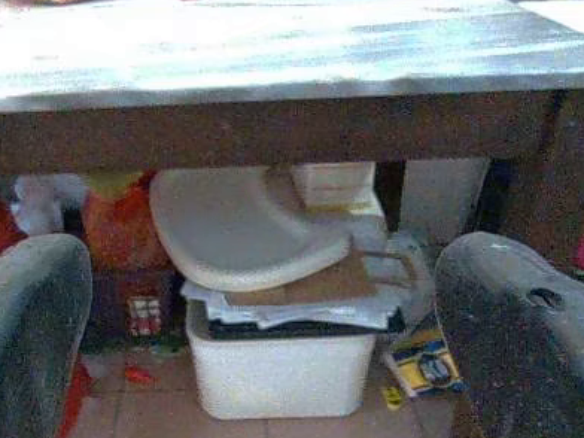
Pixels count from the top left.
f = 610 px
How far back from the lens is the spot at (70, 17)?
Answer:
77.0 cm.
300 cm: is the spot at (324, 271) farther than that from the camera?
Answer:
No.
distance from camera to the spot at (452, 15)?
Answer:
75.1 cm.
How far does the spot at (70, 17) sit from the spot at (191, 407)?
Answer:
70.4 cm.
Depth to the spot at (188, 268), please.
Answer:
99.8 cm.
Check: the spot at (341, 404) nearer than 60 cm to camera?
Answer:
No.
